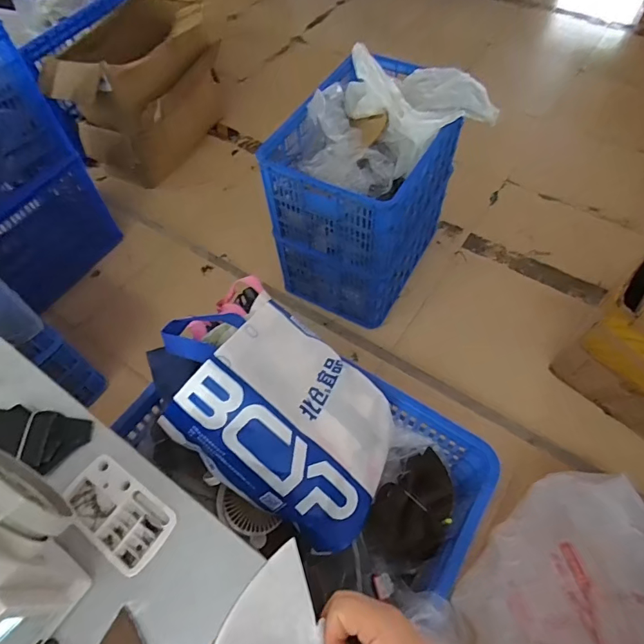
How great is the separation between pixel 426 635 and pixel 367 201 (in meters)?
0.853

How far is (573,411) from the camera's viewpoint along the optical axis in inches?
58.49

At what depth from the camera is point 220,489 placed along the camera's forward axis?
74.1 cm

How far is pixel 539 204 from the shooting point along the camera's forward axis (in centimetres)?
167.2

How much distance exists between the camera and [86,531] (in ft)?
1.764

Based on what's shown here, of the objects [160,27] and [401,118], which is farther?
[160,27]

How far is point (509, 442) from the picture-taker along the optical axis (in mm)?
1281

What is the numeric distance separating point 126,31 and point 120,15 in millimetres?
58

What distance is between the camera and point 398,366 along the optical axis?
4.800 ft

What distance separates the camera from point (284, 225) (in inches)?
51.90

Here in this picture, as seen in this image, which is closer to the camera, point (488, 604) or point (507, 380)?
point (488, 604)

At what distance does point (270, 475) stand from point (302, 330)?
259 mm

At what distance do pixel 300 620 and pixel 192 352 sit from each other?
1.281 feet

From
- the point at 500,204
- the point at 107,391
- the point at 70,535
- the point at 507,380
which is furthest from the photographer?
the point at 500,204

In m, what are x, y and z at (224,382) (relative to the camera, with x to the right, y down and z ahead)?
(-0.135, 0.084, 0.608)

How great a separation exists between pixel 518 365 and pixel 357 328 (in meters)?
0.605

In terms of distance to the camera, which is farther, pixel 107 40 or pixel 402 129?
pixel 107 40

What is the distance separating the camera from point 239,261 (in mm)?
2319

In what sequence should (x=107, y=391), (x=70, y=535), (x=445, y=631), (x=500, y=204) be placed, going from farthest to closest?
(x=500, y=204) → (x=107, y=391) → (x=445, y=631) → (x=70, y=535)

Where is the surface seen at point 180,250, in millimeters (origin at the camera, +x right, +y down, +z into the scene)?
(-543, -273, 1686)

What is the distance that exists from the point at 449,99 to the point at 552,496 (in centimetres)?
110.0

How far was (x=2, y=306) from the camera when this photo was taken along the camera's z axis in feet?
3.420

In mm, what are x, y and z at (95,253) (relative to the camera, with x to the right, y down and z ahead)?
(-927, -281, 1797)
